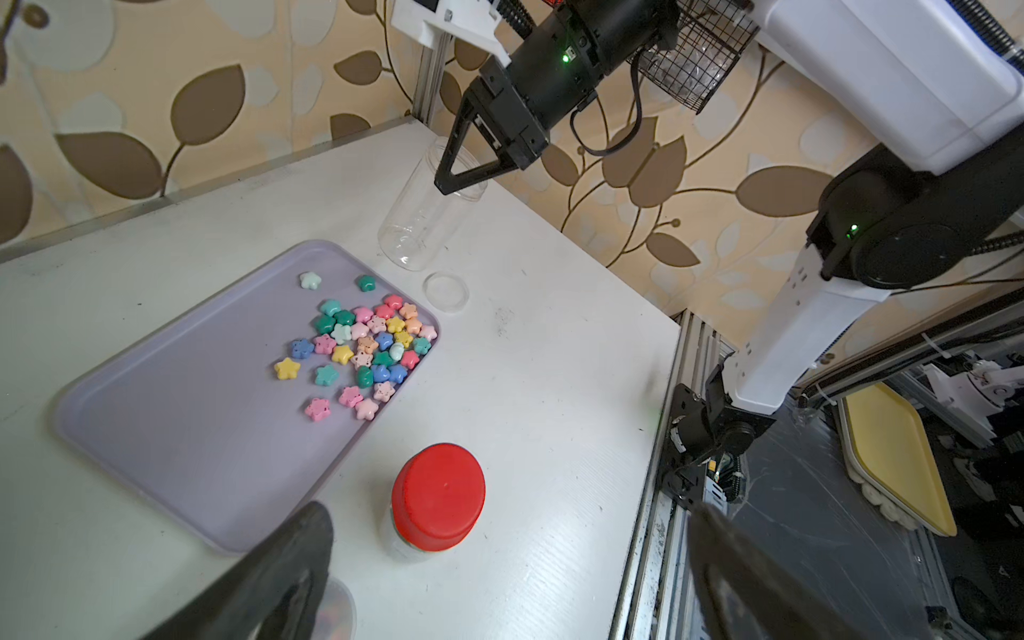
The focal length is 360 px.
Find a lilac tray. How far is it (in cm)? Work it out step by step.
Position in the image: (186, 416)
Endpoints: (176, 319), (345, 455)
Size in the image = √((345 - 176)² + (455 - 319)²) = 217 px
Physical size ≈ 21.9 cm
Distance from the camera = focal length × physical size / size in the image = 360 × 21.9 / 217 = 36.3 cm
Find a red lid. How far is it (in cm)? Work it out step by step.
Position in the image: (439, 492)
Endpoints: (397, 476), (478, 516)
Size in the image = √((478 - 397)² + (516 - 476)²) = 90 px
Physical size ≈ 6.7 cm
Distance from the camera = focal length × physical size / size in the image = 360 × 6.7 / 90 = 26.8 cm
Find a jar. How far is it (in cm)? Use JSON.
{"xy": [424, 216], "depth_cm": 36.6}
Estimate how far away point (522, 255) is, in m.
0.659
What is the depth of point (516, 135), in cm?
26.8
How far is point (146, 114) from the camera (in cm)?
40.6
